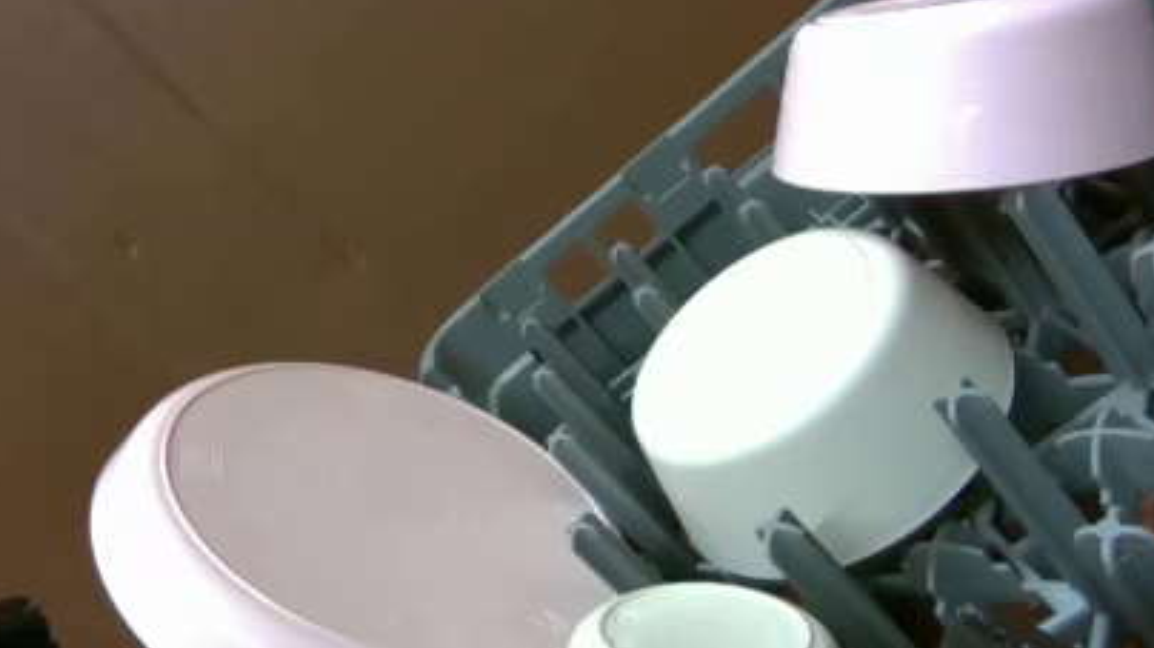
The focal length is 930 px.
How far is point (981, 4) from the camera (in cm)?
25.8
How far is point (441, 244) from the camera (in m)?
0.616
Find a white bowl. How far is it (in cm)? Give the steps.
Pixel: (804, 363)
Opposite edges: (688, 531), (939, 281)
Size in the image = sqrt((939 - 688)^2 + (531 - 281)^2) = 354 px
Physical size: about 10.3 cm
Depth = focal length * physical size / size in the image = 930 * 10.3 / 354 = 27.1 cm
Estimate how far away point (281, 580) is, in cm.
24.5
